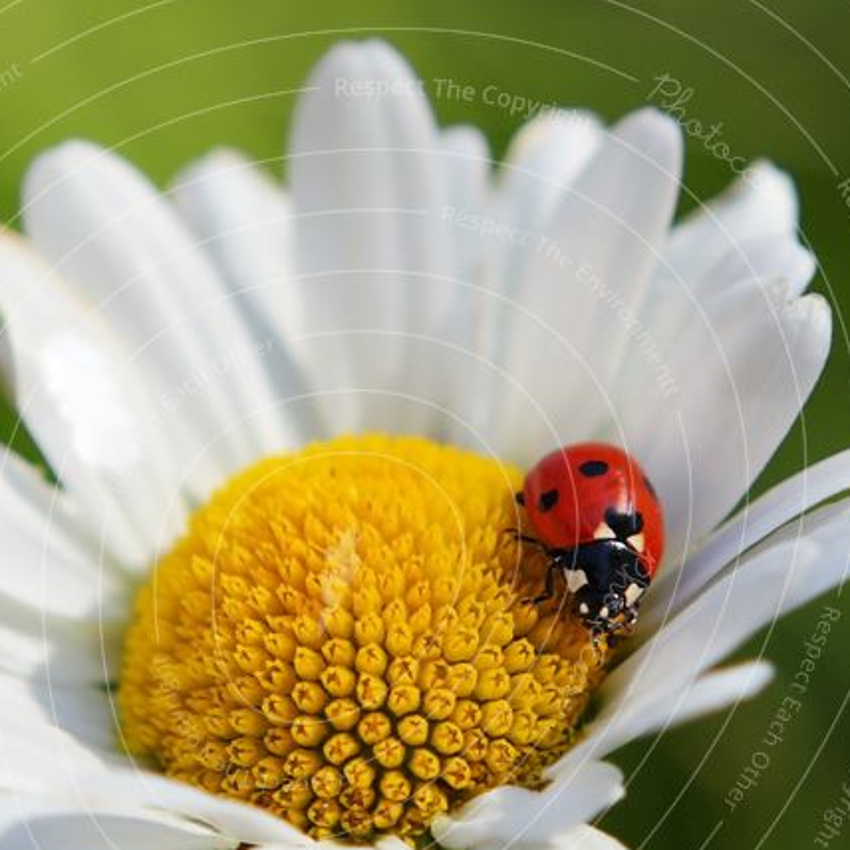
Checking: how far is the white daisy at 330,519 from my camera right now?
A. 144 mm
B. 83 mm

B

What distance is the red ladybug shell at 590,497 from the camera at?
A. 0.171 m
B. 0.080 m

B

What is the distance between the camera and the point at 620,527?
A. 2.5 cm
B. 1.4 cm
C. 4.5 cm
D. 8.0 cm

D

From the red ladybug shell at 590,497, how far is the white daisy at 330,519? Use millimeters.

10 mm

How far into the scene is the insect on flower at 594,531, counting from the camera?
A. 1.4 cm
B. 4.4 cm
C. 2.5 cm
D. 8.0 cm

D

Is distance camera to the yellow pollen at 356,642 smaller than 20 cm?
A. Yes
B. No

A

